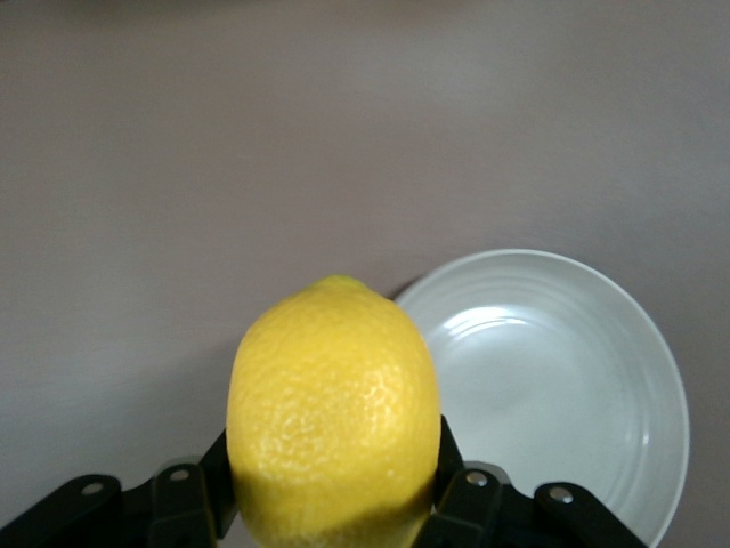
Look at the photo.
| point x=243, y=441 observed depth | 10.9 centimeters. |
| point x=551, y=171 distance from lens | 28.3 centimeters. |
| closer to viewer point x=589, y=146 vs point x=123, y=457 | Point x=123, y=457. |
